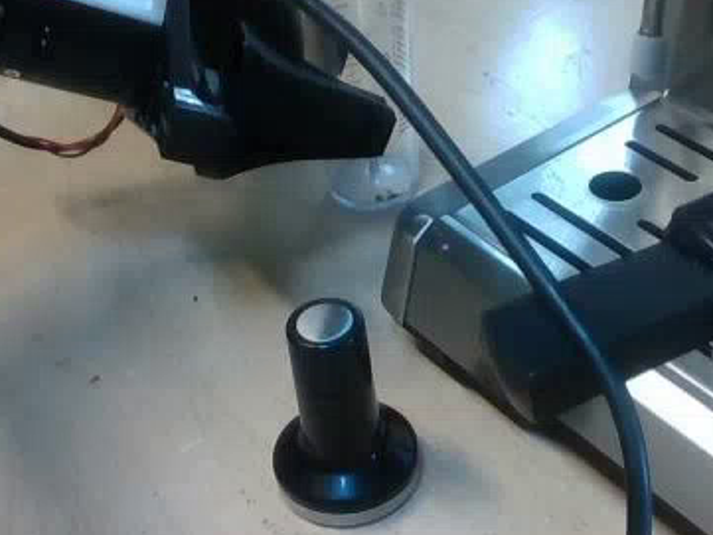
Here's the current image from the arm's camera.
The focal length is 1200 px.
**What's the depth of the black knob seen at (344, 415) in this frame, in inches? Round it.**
15

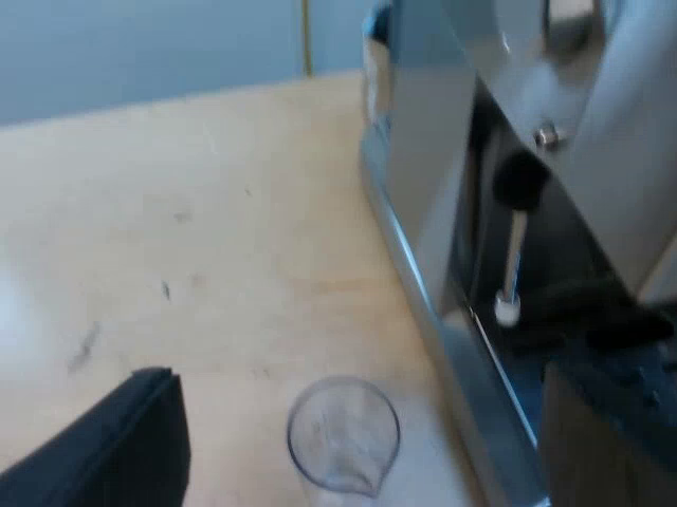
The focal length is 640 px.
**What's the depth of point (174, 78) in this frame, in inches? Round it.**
44

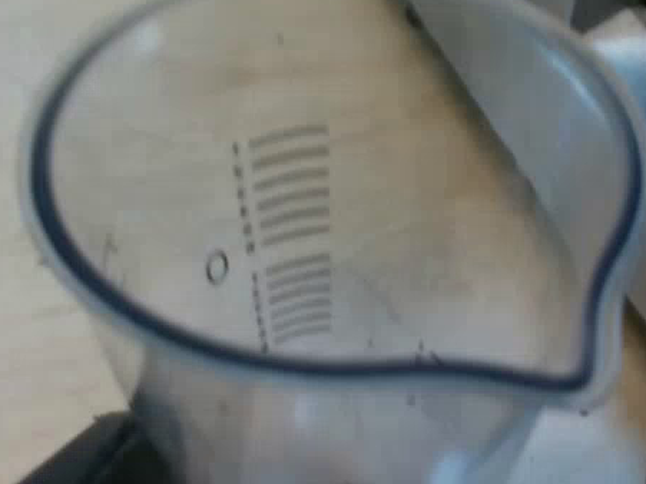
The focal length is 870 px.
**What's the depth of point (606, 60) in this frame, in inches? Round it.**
7

